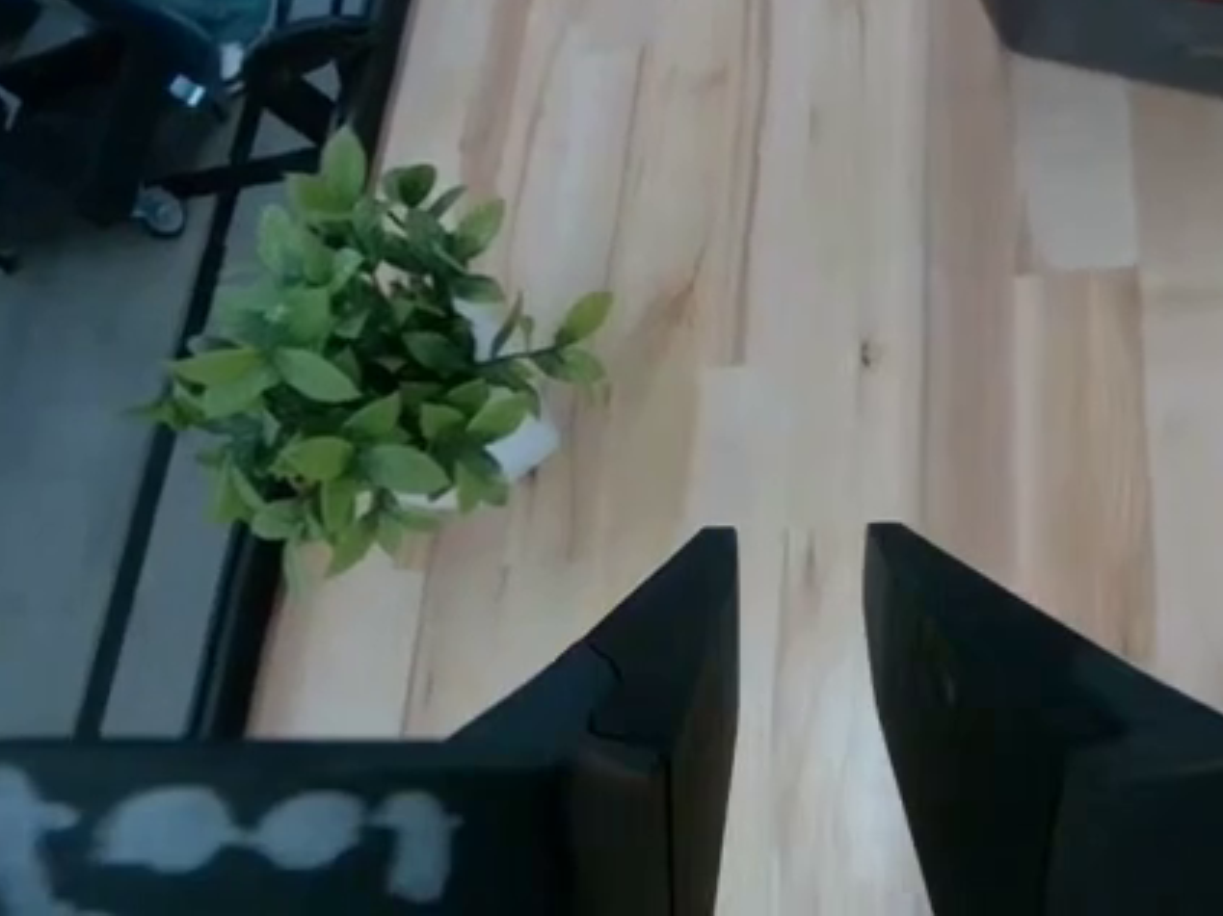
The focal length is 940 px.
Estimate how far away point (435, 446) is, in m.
0.320
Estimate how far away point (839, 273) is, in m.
0.395
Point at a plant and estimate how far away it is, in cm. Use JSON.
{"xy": [354, 394], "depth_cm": 28.5}
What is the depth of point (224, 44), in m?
2.112
